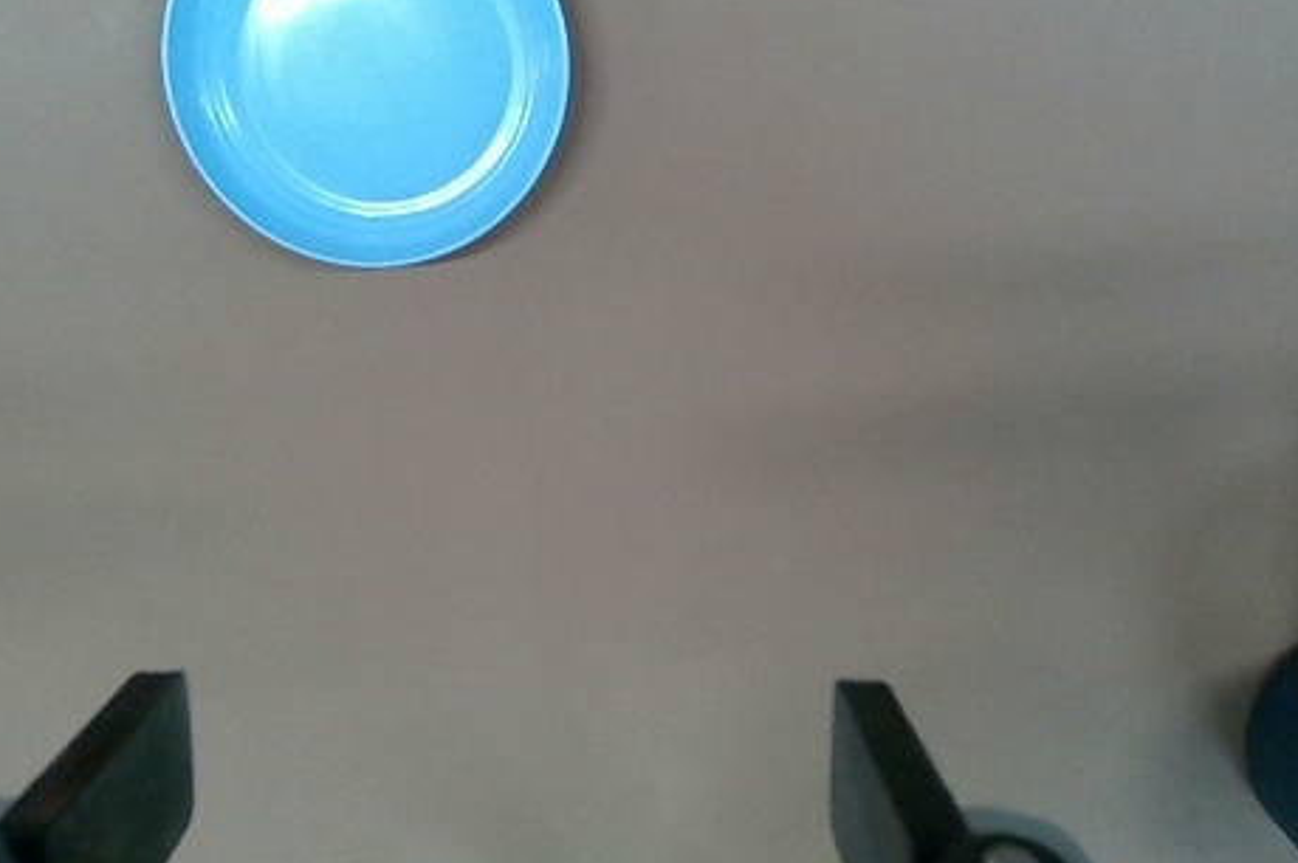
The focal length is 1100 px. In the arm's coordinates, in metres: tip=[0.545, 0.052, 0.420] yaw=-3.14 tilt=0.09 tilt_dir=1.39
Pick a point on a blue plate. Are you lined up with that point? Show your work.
Blue plate: at (365, 38)
Going straight down, the gripper lands at: (577, 259)
Offset right in the image ≈ -0.105 m
Offset up in the image ≈ 0.115 m
Image right, in the arm's axes = (cos(yaw), sin(yaw)) = (cos(-3.14), sin(-3.14)) = (-1.000, -0.002)
Image up, in the arm's axes = (-sin(yaw), cos(yaw)) = (0.002, -1.000)
Move = offset right × image right + offset up × image up = -0.105 × (-1.000, -0.002) + 0.115 × (0.002, -1.000) = (0.105, -0.115) m
Goal = tip + move = (0.545, 0.052) + (0.105, -0.115) = (0.650, -0.063) m
Length of the move = √(0.105² + (-0.115)²) = 0.156 m
Lined up (within 0.02 m)? 0.156 ≥ 0.02, so no
